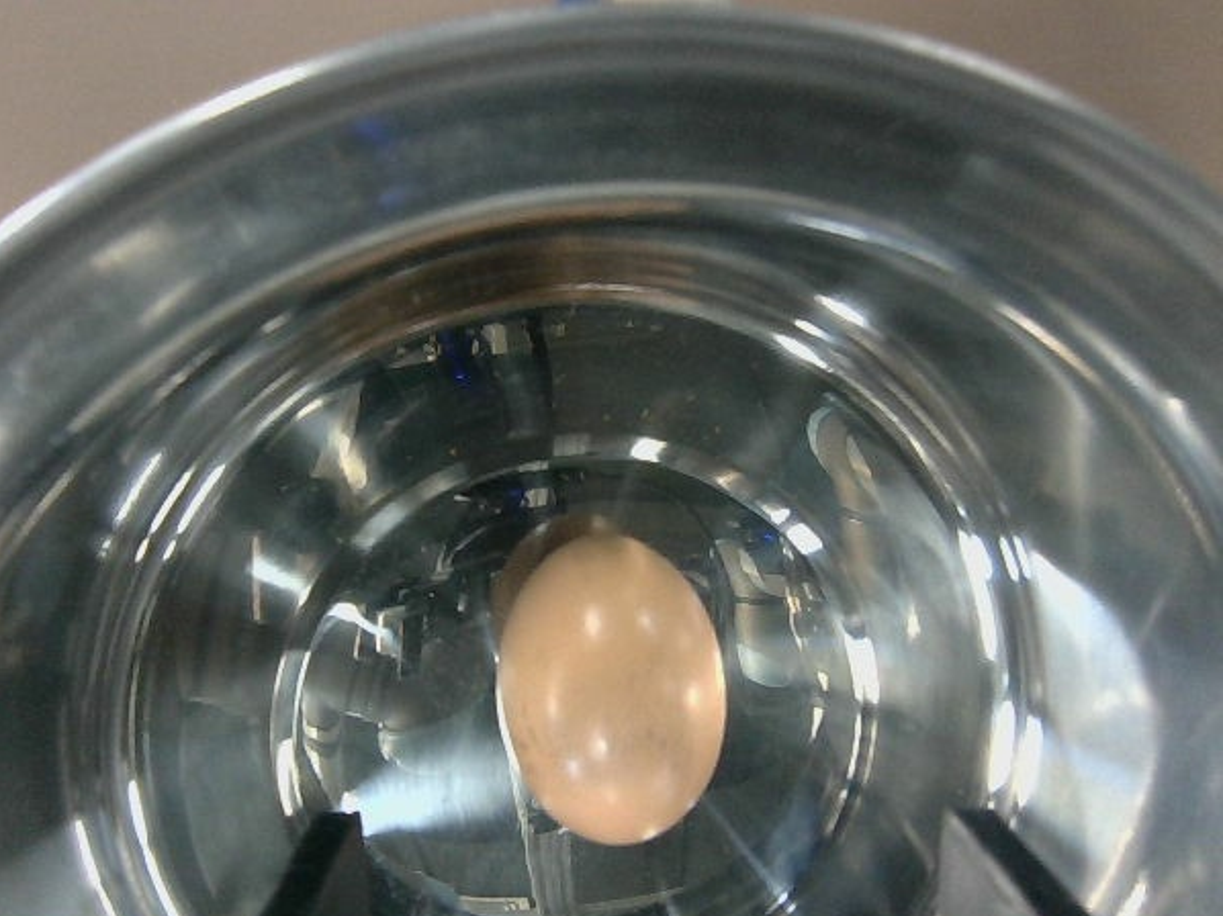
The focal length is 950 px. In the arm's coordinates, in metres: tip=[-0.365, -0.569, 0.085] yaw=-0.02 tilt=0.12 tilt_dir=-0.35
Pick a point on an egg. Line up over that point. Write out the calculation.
Egg: at (612, 692)
Going straight down, the gripper lands at: (642, 817)
Offset right in the picture ≈ -0.005 m
Offset up in the picture ≈ 0.023 m
Picture right, in the arm's axes = (cos(yaw), sin(yaw)) = (cos(-0.02), sin(-0.02)) = (1.000, -0.020)
Picture up, in the arm's axes = (-sin(yaw), cos(yaw)) = (0.020, 1.000)
Move = offset right × picture right + offset up × picture up = -0.005 × (1.000, -0.020) + 0.023 × (0.020, 1.000) = (-0.005, 0.023) m
Target = tip + move = (-0.365, -0.569) + (-0.005, 0.023) = (-0.370, -0.546) m
Length of the move = √((-0.005)² + 0.023²) = 0.024 m
Lined up before moving (within 0.02 m)? 0.024 ≥ 0.02, so no
